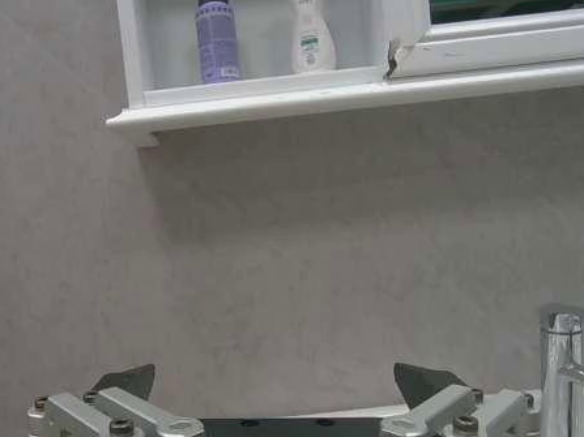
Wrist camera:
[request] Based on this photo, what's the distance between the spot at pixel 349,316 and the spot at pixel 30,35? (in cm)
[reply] 54.1
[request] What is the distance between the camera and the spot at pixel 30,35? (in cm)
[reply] 64.0
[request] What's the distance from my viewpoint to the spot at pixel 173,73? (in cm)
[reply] 65.0
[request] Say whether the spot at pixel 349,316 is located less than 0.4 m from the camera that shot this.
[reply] No.
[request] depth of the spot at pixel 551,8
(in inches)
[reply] 23.2
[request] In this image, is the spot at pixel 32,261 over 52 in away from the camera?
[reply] No.
